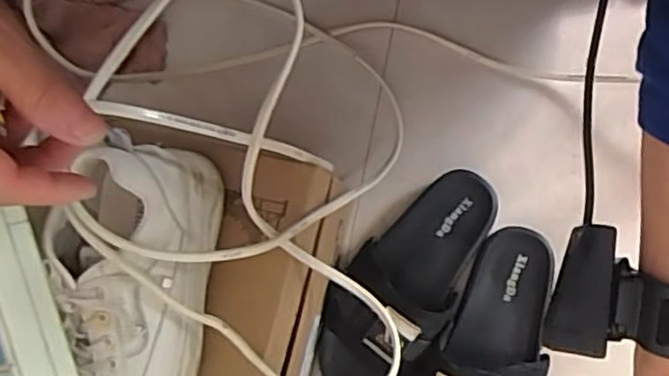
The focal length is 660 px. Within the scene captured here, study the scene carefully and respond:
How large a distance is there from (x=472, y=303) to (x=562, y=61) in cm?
27.1

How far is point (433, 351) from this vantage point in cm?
58.7

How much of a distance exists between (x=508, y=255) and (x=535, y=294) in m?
0.044

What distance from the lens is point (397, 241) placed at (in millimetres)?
645

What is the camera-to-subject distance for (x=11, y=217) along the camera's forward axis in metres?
0.437

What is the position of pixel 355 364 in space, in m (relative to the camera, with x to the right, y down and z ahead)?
(0.023, 0.165, 0.624)

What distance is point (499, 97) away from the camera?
2.220ft

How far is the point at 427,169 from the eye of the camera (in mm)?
665

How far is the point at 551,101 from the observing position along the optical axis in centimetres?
66.4

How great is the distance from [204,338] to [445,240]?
246 millimetres

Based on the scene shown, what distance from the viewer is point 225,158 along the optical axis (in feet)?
1.766

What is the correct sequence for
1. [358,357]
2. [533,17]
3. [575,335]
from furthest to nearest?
[533,17], [358,357], [575,335]

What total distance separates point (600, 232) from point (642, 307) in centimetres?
4.5

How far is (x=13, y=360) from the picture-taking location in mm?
427

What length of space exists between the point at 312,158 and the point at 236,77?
227 mm

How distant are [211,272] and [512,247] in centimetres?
28.0

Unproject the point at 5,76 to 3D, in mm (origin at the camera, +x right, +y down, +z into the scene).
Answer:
(-132, -46, 291)

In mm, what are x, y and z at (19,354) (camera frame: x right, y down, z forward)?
(-186, 100, 429)

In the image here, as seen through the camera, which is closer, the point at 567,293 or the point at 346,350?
the point at 567,293

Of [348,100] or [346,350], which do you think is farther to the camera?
[348,100]

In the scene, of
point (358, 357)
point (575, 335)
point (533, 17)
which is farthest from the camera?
point (533, 17)

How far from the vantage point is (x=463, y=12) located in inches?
27.53
